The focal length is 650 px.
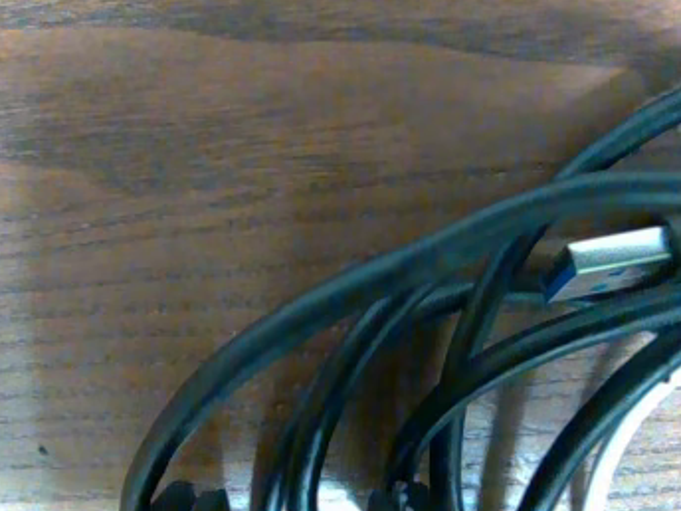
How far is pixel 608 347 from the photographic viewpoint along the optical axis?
100 millimetres

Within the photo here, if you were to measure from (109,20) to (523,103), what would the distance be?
5.9 cm

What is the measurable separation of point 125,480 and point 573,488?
71 millimetres

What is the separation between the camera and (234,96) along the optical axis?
0.091 metres

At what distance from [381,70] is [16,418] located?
0.075m

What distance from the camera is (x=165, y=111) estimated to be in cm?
9.1

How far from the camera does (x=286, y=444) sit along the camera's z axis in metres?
0.096

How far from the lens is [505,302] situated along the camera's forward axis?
97mm

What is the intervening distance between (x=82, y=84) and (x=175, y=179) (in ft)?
0.060

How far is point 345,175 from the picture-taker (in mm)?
94

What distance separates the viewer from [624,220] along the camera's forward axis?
0.320ft

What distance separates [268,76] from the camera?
0.300ft

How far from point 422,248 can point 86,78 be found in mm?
53

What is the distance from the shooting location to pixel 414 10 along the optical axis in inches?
3.62

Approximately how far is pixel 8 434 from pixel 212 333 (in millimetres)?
36

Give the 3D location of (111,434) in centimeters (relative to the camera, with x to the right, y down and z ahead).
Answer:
(-3.6, 2.8, 9.6)

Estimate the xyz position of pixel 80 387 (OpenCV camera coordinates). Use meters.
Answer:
(-0.040, 0.020, 0.095)

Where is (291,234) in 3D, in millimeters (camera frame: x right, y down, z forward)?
(-7, -3, 94)
